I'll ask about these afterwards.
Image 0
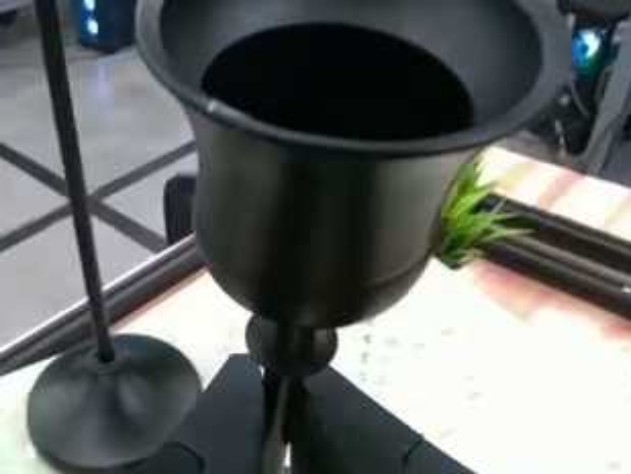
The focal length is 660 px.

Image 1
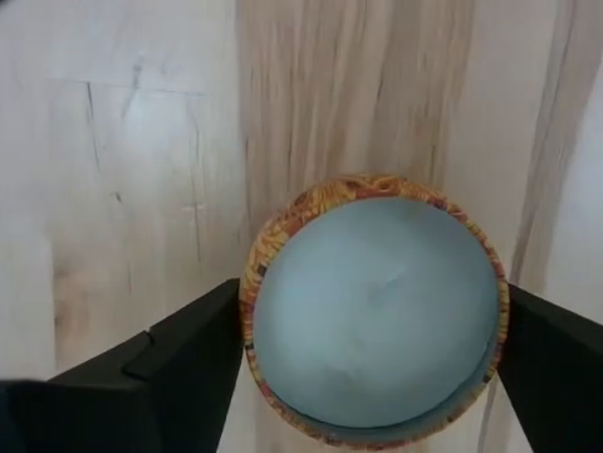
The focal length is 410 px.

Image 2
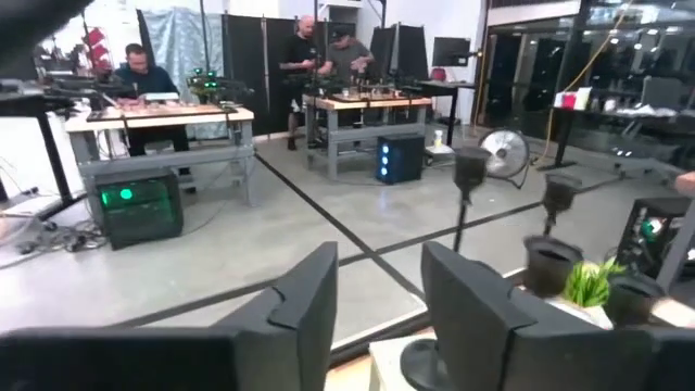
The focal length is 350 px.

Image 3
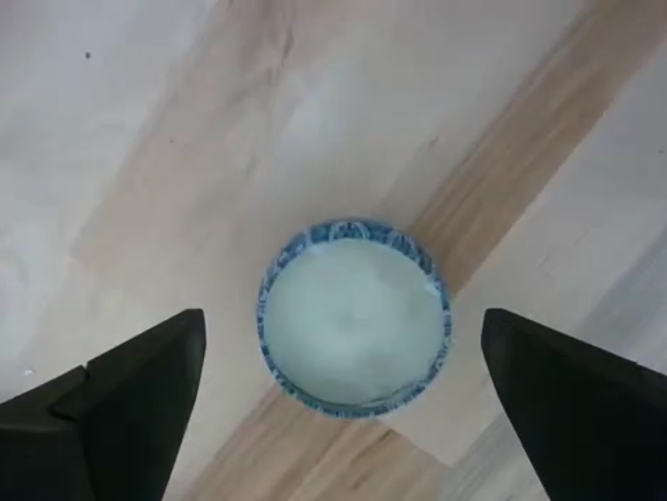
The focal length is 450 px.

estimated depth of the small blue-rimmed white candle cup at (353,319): 15.1 cm.
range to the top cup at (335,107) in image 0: 9.3 cm.
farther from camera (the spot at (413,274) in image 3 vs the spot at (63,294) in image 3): The spot at (63,294) in image 3.
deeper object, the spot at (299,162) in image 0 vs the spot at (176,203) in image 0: The spot at (176,203) in image 0.
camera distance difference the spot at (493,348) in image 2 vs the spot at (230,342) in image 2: 2.9 cm.
